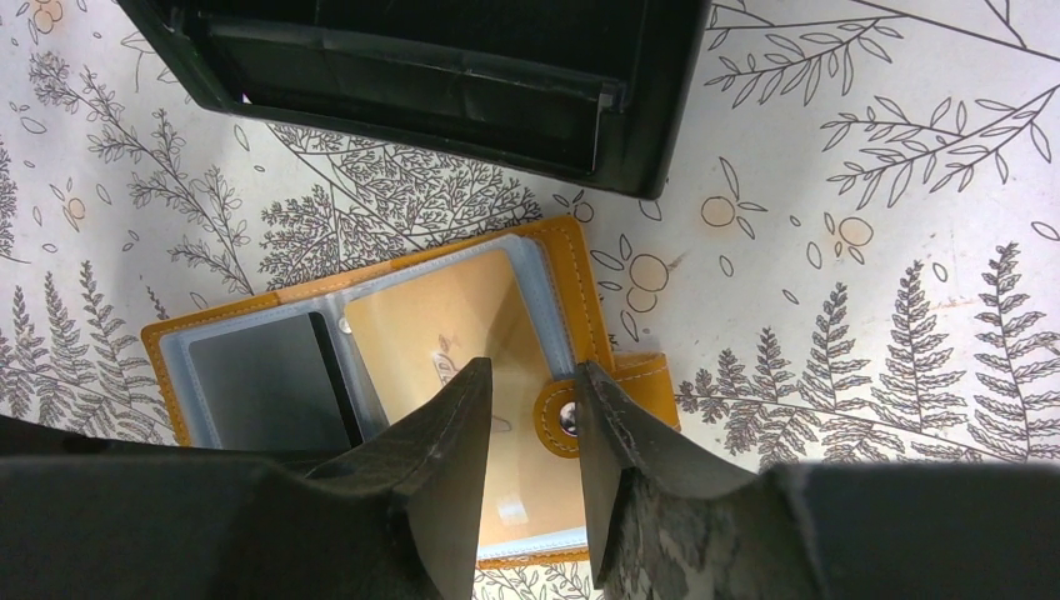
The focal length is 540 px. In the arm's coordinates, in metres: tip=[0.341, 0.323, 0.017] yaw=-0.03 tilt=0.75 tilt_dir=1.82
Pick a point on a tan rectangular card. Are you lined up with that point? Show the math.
Tan rectangular card: at (450, 318)
Spot straight below the gripper: (536, 368)
Error right in the image ~ -0.025 m
Error up in the image ~ 0.013 m
Image right, in the arm's axes = (cos(yaw), sin(yaw)) = (cos(-0.03), sin(-0.03)) = (1.000, -0.030)
Image up, in the arm's axes = (-sin(yaw), cos(yaw)) = (0.030, 1.000)
Move = error right * image right + error up * image up = -0.025 * (1.000, -0.030) + 0.013 * (0.030, 1.000) = (-0.025, 0.014) m
New position = tip + move = (0.341, 0.323) + (-0.025, 0.014) = (0.316, 0.337) m
Distance to move = sqrt((-0.025)**2 + 0.014**2) = 0.029 m
Lined up (within 0.02 m)? 0.029 >= 0.02, so no
